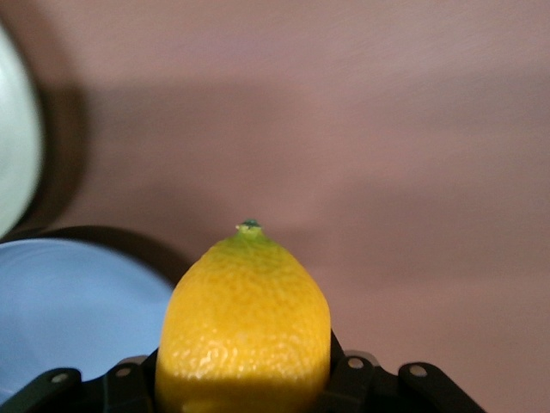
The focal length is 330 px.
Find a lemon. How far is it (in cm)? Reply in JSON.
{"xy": [245, 344], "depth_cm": 9.0}
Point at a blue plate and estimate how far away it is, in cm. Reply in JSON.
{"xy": [82, 305], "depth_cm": 26.1}
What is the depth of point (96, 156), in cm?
22.5
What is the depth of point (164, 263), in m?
0.255
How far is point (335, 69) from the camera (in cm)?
20.5
